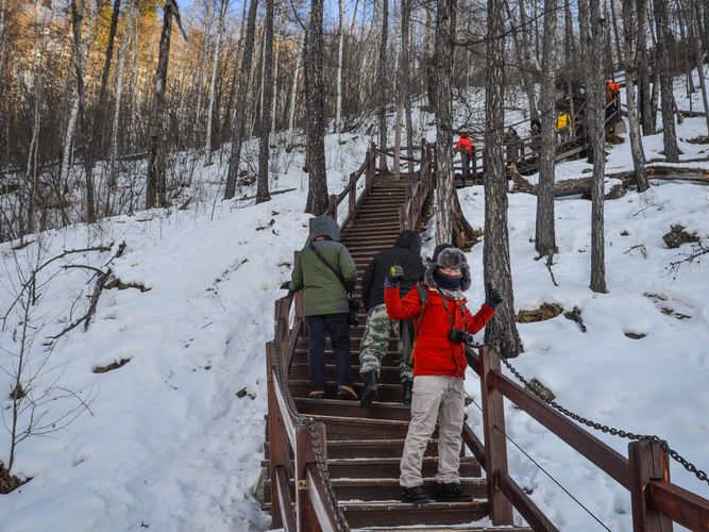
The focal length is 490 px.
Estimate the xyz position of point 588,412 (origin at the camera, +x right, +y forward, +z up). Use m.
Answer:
(3.01, 6.29, -1.88)

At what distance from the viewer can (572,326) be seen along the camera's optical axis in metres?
8.26

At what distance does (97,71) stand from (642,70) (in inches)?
1064

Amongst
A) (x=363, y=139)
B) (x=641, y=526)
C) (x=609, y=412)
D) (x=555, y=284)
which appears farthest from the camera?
(x=363, y=139)

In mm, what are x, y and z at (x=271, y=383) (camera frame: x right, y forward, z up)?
(-677, 3998, -959)

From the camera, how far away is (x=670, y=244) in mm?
10369

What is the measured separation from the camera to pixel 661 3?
1527cm

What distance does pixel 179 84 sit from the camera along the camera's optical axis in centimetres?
2857

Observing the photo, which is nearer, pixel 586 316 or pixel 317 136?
pixel 586 316

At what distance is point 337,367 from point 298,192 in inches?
408

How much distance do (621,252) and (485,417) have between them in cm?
886

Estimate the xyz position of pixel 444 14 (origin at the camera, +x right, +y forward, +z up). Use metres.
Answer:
(1.50, 8.11, 4.17)

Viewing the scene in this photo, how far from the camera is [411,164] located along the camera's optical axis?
18.9 m

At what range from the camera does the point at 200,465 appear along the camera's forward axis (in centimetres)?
530

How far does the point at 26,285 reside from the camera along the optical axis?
5868 millimetres

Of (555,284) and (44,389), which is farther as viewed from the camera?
(555,284)

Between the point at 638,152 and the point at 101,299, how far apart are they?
1399 cm

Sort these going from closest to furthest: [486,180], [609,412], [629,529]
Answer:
[629,529] → [609,412] → [486,180]

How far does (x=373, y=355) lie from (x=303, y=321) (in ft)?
5.44

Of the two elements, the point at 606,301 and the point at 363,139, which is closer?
the point at 606,301

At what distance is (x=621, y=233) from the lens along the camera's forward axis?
38.2 ft

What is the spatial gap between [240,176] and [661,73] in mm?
17040

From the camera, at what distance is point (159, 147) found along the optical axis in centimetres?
1417
